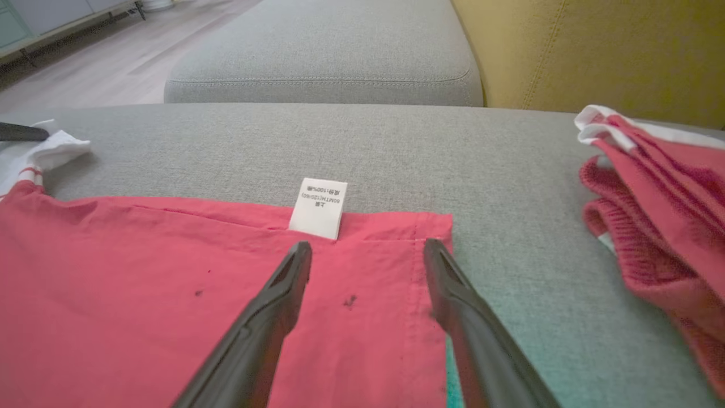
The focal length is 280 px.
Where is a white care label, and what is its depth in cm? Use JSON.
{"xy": [318, 206], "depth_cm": 15.3}
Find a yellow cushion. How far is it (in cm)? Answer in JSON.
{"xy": [595, 51], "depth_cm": 30.7}
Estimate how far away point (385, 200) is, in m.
0.171
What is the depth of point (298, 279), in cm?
9.1
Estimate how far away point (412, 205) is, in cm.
16.7
